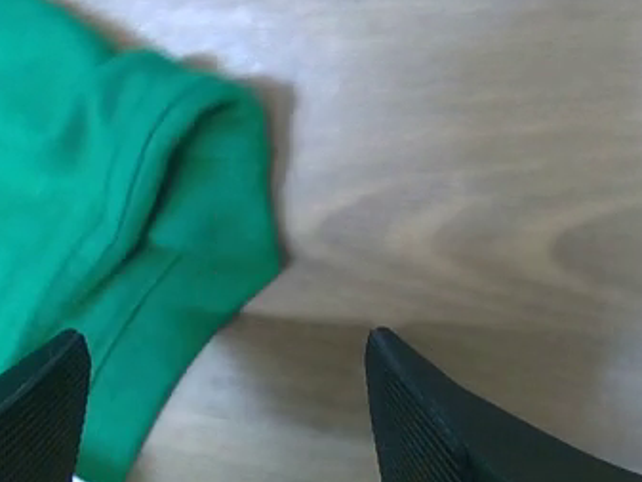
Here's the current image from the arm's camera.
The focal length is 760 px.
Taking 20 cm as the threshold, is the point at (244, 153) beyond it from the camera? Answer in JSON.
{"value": false}
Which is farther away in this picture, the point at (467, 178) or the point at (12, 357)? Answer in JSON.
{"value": "point at (12, 357)"}
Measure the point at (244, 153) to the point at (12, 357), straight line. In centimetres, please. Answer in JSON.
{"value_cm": 7.7}
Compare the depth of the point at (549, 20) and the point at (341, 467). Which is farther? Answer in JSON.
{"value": "point at (341, 467)"}
